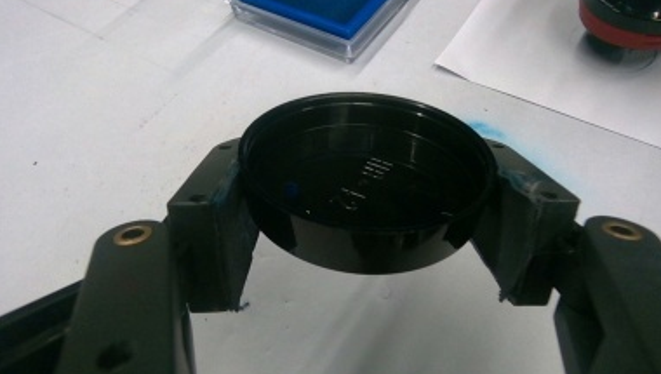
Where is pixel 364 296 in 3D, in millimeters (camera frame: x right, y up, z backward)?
(13, -41, -140)

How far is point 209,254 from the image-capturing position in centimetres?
7.7

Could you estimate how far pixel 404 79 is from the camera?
0.632ft

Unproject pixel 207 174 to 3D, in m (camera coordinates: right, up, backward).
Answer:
(-0.028, 0.003, -0.086)

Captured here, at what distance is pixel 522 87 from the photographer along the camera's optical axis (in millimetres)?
180

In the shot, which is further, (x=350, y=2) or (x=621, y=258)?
(x=350, y=2)

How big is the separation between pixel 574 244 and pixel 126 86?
22.8 centimetres

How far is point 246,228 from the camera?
9.2 centimetres

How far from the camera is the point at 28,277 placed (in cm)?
16.1

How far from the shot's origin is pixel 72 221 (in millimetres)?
172

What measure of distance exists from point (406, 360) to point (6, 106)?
0.253 m

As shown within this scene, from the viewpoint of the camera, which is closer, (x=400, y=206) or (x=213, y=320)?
(x=400, y=206)

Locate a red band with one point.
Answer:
[630, 35]

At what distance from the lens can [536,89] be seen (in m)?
0.179

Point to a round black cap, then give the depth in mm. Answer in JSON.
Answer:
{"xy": [366, 185], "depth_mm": 103}

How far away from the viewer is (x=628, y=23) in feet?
0.509

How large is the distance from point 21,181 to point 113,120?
0.169 feet

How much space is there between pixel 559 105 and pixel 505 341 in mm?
112

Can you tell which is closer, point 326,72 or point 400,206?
point 400,206
